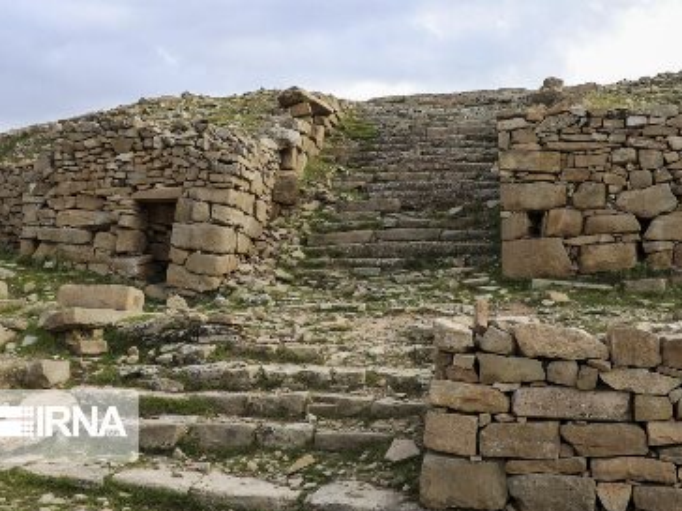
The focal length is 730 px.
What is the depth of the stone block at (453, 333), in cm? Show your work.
Endpoints: (432, 334), (474, 334)
Actual span: about 29.4 cm
Span in pixels = 474 - 432 = 42 px
Distance from the camera = focal length * actual span / span in pixels = 730 * 29.4 / 42 = 511.0 cm
